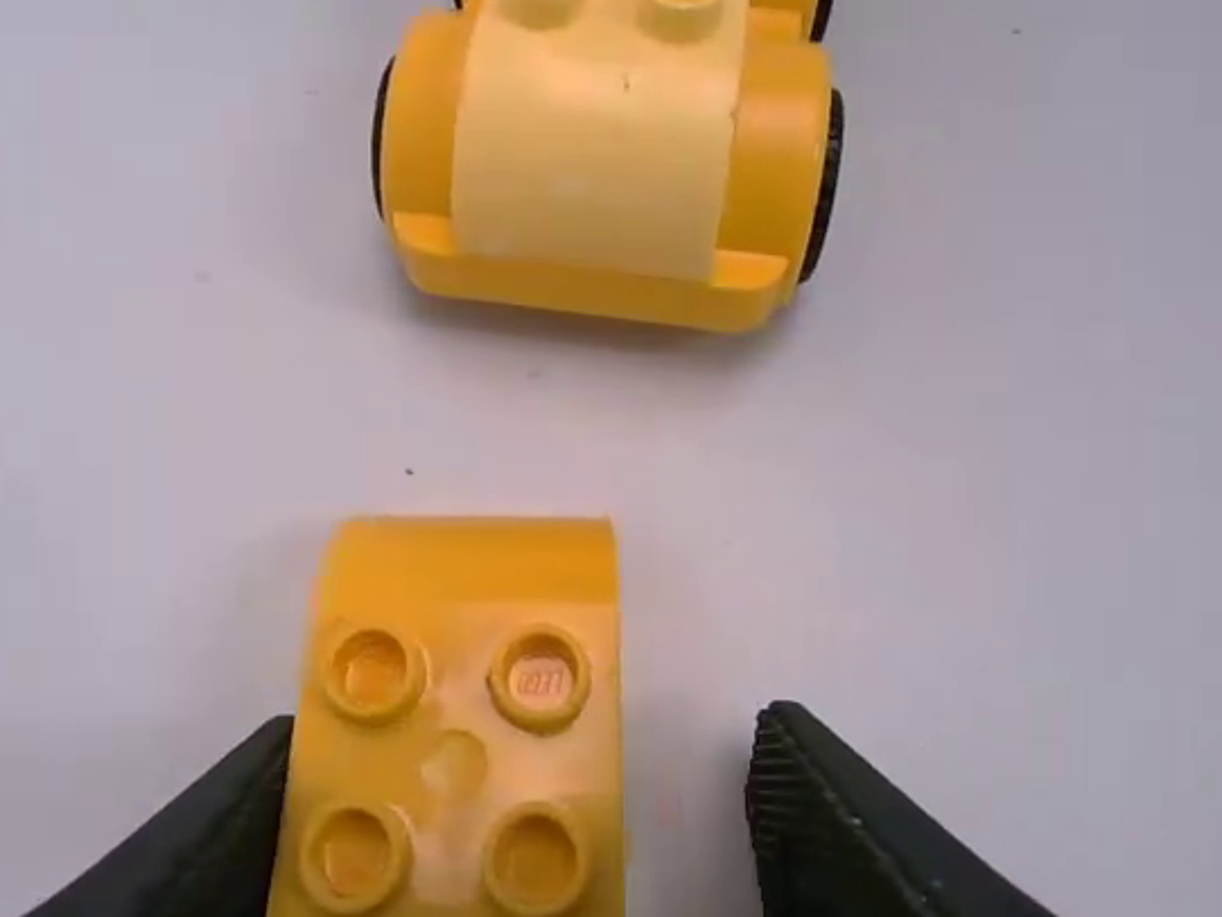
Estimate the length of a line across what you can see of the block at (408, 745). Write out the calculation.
Physical span ≈ 3.1 cm
Opposite edges: (290, 745), (620, 745)
Span in the image = 620 - 290 = 330 px
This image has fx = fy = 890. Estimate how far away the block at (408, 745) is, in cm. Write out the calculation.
Distance = focal length · physical span / span in the image = 890 · 3.1 / 330 = 8.4 cm
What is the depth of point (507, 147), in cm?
10.5
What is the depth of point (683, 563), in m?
0.11
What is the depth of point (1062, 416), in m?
0.12
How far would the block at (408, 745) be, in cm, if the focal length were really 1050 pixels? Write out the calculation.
Distance = focal length · physical span / span in the image = 1050 · 3.1 / 330 = 9.9 cm
